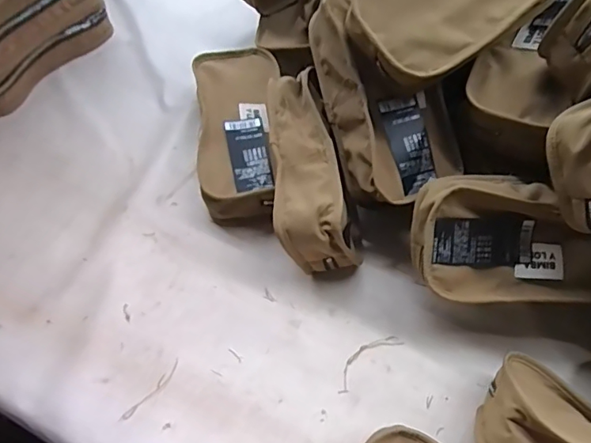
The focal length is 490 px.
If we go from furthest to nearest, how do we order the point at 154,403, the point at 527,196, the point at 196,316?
the point at 196,316, the point at 154,403, the point at 527,196

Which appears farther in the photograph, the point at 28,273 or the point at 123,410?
the point at 28,273

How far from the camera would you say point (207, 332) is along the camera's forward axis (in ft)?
1.399

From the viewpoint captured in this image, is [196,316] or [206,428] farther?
[196,316]

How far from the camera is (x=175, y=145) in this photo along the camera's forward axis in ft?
1.775

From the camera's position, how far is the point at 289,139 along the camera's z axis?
1.424ft

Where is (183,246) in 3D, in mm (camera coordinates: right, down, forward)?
(-104, 25, 478)

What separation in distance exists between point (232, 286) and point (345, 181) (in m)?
0.139

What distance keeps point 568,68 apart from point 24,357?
1.572ft

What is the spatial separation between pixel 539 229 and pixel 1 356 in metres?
0.449

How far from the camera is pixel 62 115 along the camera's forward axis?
0.577 metres

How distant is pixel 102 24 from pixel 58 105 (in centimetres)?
11.7

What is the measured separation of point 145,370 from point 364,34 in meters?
0.318

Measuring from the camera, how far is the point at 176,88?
587mm

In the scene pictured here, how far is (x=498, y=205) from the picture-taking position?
1.148ft

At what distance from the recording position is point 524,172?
38.6 centimetres

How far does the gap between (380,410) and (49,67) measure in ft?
1.706

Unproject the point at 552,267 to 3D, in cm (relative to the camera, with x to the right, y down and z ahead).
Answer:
(20.0, 3.6, 36.3)

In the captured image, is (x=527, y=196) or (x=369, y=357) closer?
(x=527, y=196)

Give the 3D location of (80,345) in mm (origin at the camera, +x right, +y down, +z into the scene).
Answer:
(-180, 106, 431)

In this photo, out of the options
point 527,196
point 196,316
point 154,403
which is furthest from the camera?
point 196,316

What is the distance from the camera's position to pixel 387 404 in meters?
0.381

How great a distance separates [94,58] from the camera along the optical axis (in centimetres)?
62.6
